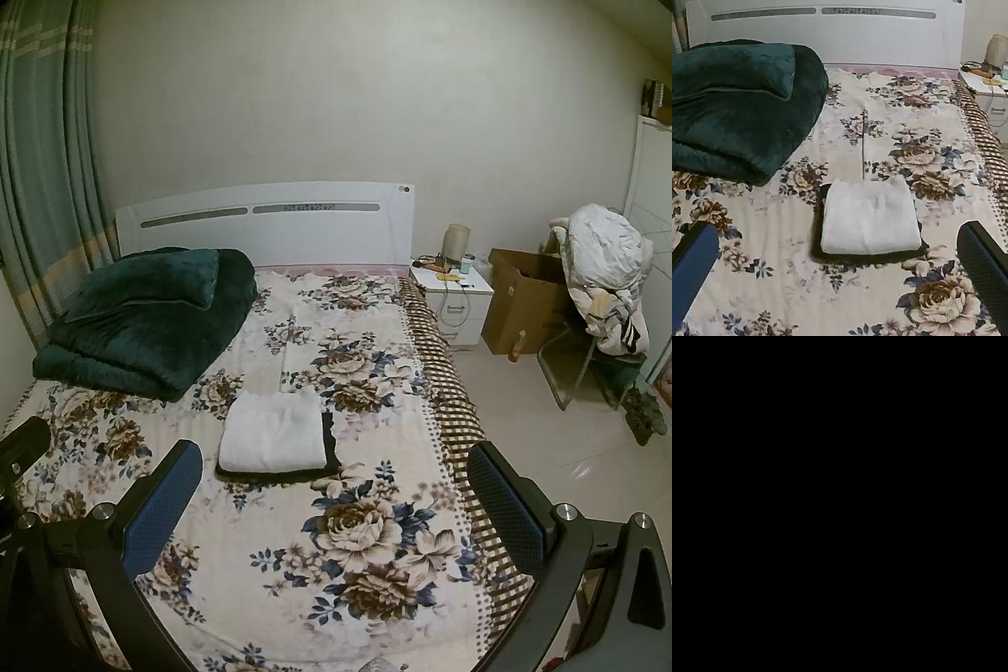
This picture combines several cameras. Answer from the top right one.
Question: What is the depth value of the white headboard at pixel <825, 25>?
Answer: 1.603 meters

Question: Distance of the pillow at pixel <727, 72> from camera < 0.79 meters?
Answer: No

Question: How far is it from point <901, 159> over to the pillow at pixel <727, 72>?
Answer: 0.772 meters

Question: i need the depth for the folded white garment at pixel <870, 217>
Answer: 0.750 meters

